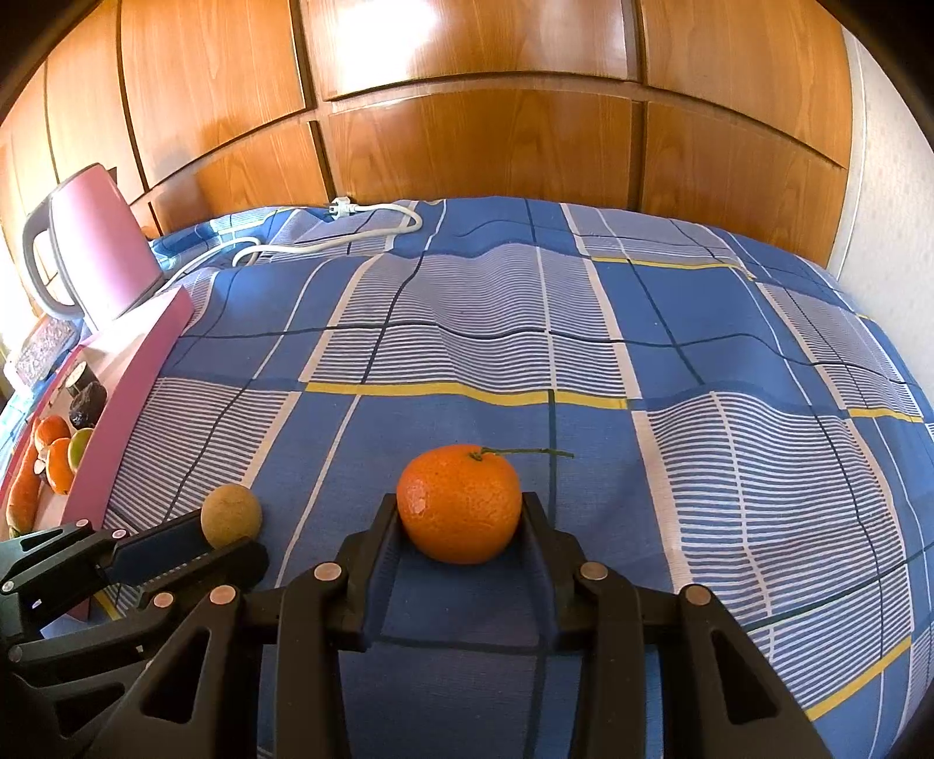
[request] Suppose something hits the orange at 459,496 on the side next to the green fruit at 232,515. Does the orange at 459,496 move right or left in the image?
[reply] right
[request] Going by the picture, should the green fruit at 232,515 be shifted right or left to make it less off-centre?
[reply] right
